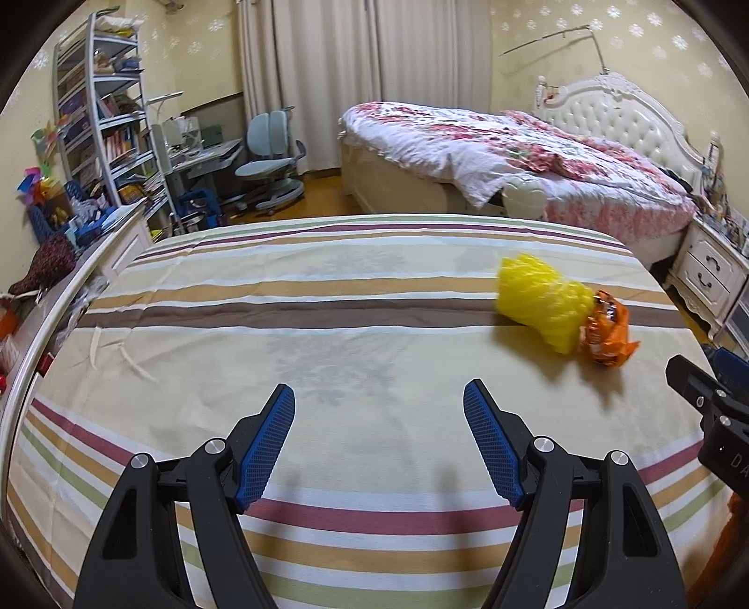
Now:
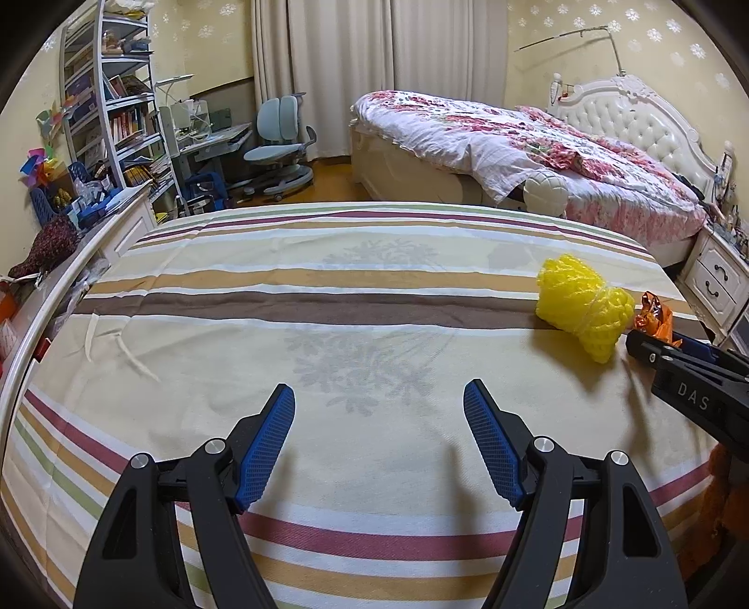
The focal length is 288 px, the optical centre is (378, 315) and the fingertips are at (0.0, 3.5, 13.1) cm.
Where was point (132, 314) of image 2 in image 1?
[133, 326]
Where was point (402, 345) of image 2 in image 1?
[369, 345]
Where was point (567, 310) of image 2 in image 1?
[522, 304]
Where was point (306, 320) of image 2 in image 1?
[286, 325]
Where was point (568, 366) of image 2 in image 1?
[529, 358]
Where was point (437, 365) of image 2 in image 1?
[400, 360]
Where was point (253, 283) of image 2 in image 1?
[241, 295]
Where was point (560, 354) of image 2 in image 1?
[521, 347]
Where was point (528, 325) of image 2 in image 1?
[489, 322]
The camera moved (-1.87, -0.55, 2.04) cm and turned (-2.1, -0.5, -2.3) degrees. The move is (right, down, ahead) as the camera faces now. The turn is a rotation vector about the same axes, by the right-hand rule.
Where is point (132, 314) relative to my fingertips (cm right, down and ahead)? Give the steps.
In image 1: (133, 326)
Lens distortion: too large to triangulate
Depth ≈ 19.3 cm
Right of the camera ≈ -22.7 cm
Down from the camera ≈ -0.1 cm
Offset = (right, down, depth) - fingertips = (-22.7, -0.1, 19.3) - (0.0, 3.5, 13.1) = (-22.7, -3.6, 6.2) cm
Between the fingers? no
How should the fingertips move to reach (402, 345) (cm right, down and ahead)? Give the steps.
In image 1: (369, 345)
Lens distortion: small
With the camera's turn undone = (369, 345) rotated by (2.1, 0.5, 2.3) degrees = (371, 334)
Disparity in x = 371 - 402 = -31 px
Pixels from centre = 371 - 378 = -7 px
Depth = (focal length × move right - pixels from centre × move ahead) / disparity = (288 × (-1.87) - (-7) × 2.04) / (-31) = (-538.56 - (-14.28)) / (-31) = -524.28 / (-31) = 16.9 cm
Right of the camera = (x - centre x) × depth / focal length = (402 - 378) × 16.9 / 288 = 1.4 cm
Down from the camera = (y - centre y) × depth / focal length = (345 - 315) × 16.9 / 288 = 1.8 cm
Offset = (right, down, depth) - fingertips = (1.4, 1.8, 16.9) - (0.0, 3.5, 13.1) = (1.4, -1.7, 3.8) cm
Between the fingers? no
